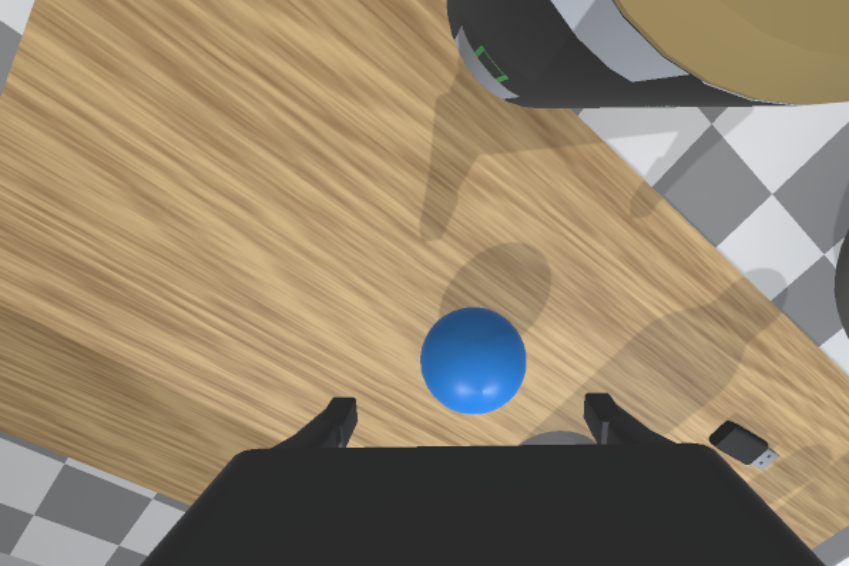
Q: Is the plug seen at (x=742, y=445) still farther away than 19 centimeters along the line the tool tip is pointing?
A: no
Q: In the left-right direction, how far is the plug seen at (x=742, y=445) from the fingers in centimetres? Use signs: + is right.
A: +14.6
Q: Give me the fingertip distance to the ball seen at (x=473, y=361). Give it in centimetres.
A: 2.1
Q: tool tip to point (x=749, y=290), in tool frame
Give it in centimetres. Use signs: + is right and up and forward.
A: [+12.9, +2.2, +6.9]
